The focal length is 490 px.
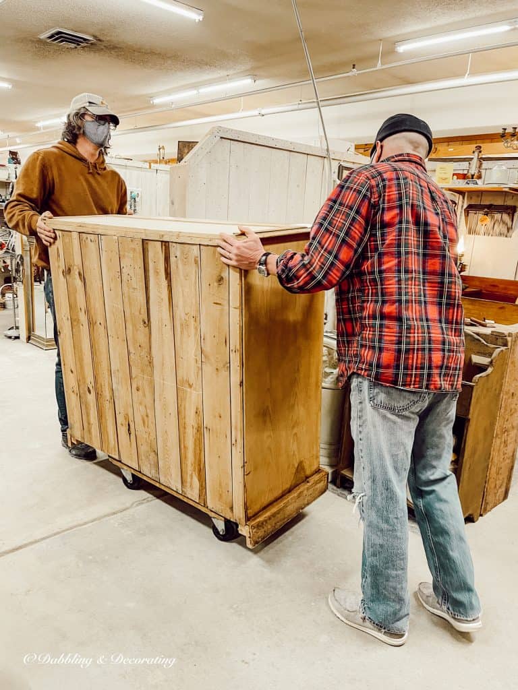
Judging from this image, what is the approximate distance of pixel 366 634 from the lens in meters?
1.65

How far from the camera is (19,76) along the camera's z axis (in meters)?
9.42

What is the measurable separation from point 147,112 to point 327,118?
4.21m

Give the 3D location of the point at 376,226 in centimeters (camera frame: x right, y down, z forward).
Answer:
(35, -36, 148)

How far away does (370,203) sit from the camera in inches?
57.5

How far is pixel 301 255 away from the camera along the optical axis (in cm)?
154

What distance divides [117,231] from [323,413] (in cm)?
135

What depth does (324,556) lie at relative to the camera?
6.68ft

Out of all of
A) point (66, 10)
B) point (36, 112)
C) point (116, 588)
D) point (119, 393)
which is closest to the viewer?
point (116, 588)

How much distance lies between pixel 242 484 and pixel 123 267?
1.01 m

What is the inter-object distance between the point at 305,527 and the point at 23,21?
7298 mm

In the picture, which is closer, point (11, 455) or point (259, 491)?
point (259, 491)

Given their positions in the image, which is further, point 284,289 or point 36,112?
point 36,112

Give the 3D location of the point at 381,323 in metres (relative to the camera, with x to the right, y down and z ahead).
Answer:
(0.37, -0.06, 1.48)

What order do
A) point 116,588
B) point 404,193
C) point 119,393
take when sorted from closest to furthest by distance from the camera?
point 404,193, point 116,588, point 119,393

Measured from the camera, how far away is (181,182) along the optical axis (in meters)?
2.75

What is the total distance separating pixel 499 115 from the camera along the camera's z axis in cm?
754

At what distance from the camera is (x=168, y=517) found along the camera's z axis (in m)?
2.26

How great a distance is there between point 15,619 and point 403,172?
6.30ft

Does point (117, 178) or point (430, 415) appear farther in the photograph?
point (117, 178)

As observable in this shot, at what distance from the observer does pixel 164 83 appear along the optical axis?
9.33m

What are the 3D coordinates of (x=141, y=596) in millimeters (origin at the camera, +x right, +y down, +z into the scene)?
(-425, 908, 1777)

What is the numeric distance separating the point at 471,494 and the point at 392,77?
8291 millimetres
